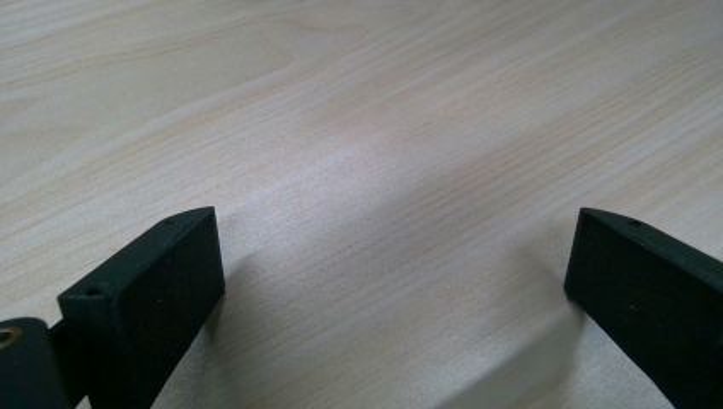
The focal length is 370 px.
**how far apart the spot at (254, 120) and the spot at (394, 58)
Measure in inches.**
2.6 inches

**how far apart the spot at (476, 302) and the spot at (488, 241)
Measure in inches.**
0.8 inches

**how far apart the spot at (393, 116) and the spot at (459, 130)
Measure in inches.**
1.0 inches

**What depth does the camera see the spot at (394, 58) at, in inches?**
6.3 inches

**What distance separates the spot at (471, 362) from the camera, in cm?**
10.6 centimeters

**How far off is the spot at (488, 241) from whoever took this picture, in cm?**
12.3 centimeters

